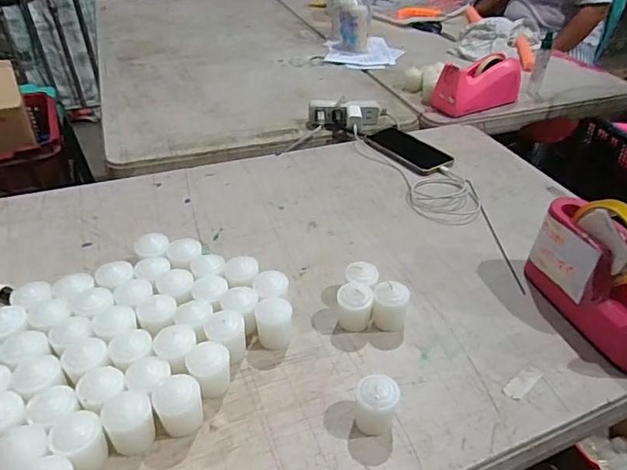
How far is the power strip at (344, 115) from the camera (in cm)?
91.1
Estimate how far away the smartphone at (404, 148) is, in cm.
84.2
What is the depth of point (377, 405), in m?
0.408
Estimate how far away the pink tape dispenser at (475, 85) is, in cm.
99.7
